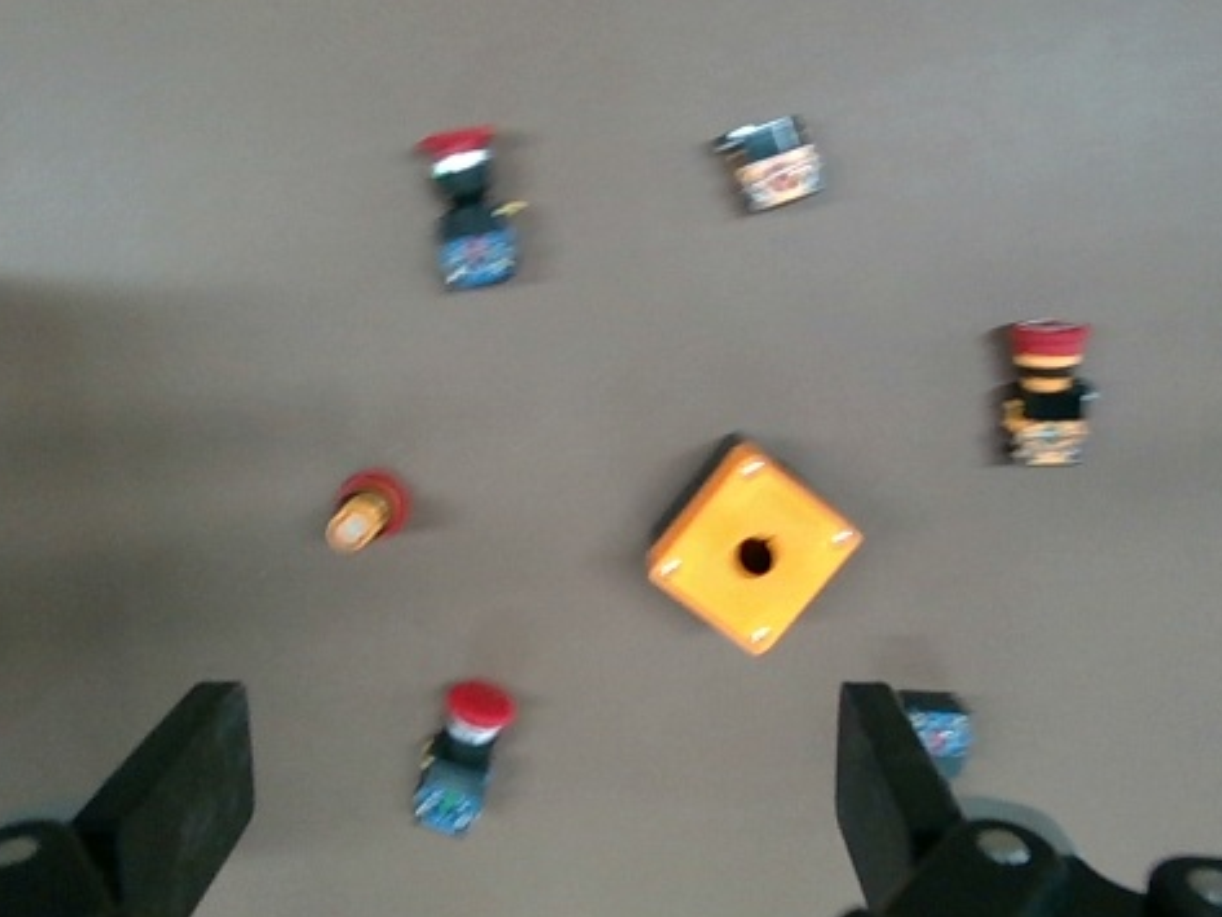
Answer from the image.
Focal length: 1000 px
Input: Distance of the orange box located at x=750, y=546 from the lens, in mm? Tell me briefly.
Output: Along the camera's viewing axis, the orange box located at x=750, y=546 is 502 millimeters out.
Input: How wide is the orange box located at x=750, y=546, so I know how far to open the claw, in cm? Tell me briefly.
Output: The width across the orange box located at x=750, y=546 works out to 7.9 centimeters.
